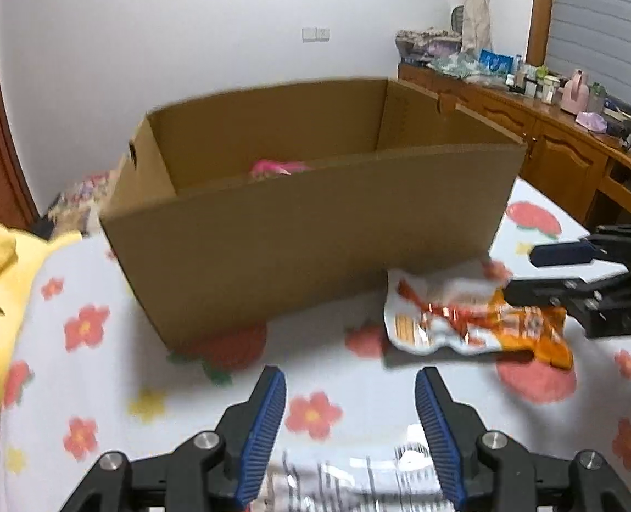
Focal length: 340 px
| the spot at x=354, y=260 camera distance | 9.5 in |
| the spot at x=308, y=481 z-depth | 5.9 in |
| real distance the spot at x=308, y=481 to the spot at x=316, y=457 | 0.6 in |
